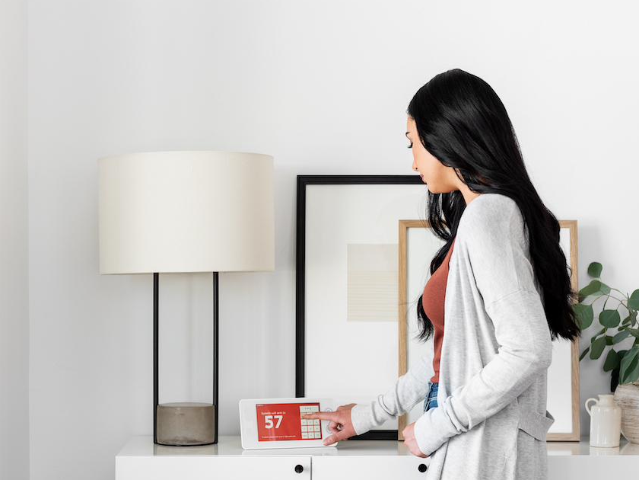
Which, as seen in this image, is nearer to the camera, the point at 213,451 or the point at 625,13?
the point at 213,451

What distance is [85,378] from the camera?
1881mm

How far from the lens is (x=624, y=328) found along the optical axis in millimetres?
1868

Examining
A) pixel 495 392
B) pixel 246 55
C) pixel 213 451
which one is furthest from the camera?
pixel 246 55

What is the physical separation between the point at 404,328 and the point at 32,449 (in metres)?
1.03

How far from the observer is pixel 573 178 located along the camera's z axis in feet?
6.48

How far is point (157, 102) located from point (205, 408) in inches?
32.4

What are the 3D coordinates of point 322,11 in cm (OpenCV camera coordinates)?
(1, -62, 196)

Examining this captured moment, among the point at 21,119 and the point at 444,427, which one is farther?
the point at 21,119

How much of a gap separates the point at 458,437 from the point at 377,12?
3.92ft

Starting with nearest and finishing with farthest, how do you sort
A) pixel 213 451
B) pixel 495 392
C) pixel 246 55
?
pixel 495 392 < pixel 213 451 < pixel 246 55

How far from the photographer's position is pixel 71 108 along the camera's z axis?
1903 millimetres

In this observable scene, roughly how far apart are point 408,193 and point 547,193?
1.25 feet

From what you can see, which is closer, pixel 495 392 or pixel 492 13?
pixel 495 392

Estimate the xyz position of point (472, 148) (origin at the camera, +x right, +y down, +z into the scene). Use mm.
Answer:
(262, -156, 1256)

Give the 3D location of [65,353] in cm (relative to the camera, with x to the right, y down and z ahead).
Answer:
(-68, 30, 188)

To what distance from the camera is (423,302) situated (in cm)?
141

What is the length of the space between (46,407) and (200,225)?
73cm

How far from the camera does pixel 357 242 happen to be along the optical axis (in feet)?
6.25

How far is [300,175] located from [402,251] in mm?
333

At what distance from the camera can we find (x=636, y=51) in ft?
6.55

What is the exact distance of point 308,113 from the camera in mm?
1947

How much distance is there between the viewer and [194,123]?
1931 mm
